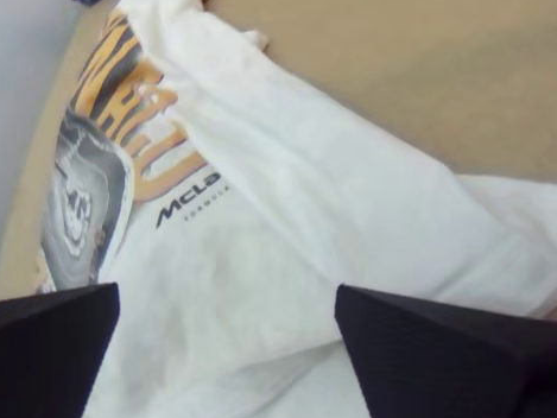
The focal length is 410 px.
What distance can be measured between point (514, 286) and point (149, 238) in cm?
22.3

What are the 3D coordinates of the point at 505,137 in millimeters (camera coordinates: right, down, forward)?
(128, -38, 201)

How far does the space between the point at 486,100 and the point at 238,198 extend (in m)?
0.17

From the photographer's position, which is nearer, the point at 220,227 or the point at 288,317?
the point at 288,317

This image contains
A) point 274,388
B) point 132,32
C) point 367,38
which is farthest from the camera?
point 132,32

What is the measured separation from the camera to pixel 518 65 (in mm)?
209

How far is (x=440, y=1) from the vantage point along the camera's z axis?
9.98 inches

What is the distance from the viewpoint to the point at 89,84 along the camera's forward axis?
0.39m

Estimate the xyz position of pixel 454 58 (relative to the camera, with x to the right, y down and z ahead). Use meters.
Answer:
(0.115, -0.094, 0.234)

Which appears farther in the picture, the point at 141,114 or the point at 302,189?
the point at 141,114

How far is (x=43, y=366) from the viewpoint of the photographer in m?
0.07

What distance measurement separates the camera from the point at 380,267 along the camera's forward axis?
207 millimetres

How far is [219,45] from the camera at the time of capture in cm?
31.4

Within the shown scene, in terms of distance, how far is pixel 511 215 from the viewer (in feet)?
0.60

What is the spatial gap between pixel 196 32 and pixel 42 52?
1.827ft

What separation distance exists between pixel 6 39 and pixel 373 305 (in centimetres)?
82.4

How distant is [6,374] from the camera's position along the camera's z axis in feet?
0.18

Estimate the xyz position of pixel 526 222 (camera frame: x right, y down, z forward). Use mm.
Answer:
(124, 8, 176)

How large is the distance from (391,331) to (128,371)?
227 millimetres

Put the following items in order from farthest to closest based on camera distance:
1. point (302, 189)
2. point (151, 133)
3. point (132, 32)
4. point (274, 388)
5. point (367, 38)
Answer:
point (132, 32)
point (151, 133)
point (367, 38)
point (302, 189)
point (274, 388)

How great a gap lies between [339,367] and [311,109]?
15.5 cm

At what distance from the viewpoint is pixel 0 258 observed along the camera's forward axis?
46.3 cm

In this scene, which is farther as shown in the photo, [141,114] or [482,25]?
[141,114]
